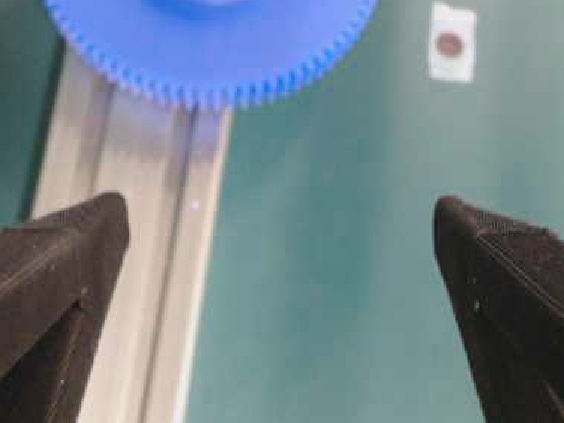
Not the pixel distance, the real one: how far is the surface at x=86, y=378 from the surface at x=195, y=101?
a) 0.18 metres
b) 0.38 metres
-> a
How far is the surface at x=98, y=180 from me, looking through this camera?
a) 0.34 metres
b) 0.14 metres
c) 0.22 metres
-> a
How much is the distance from the surface at x=98, y=180 to the surface at x=98, y=413?
a) 0.03 metres
b) 0.08 metres
c) 0.02 metres
d) 0.05 metres
-> b
